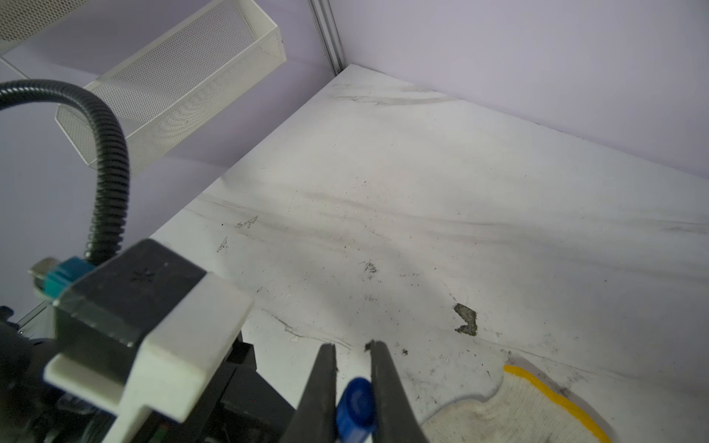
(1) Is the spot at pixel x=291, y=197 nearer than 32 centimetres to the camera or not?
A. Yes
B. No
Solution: B.
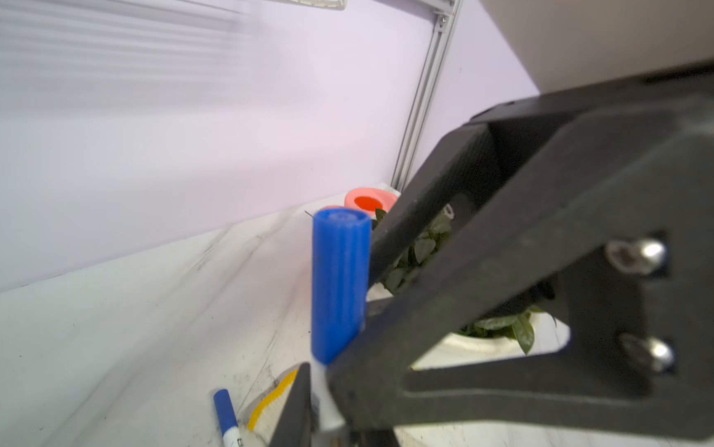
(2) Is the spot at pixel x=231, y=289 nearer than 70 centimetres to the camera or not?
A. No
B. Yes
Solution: B.
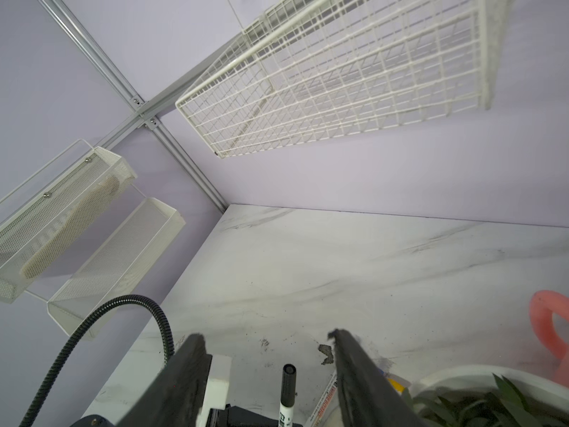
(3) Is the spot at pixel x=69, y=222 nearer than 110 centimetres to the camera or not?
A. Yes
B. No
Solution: A.
